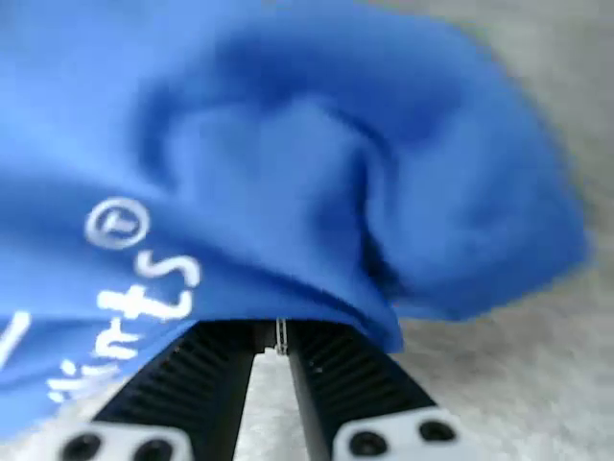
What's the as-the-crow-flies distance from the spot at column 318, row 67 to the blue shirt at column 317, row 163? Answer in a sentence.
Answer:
My estimate is 24 mm.
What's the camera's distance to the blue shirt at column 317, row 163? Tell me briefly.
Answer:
Maybe 116 mm.
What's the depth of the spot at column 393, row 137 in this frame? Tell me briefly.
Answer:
113 mm or so.
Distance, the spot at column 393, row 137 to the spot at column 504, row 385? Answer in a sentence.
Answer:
They're about 92 mm apart.
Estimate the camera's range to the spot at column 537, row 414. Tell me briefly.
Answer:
Roughly 150 mm from the viewpoint.
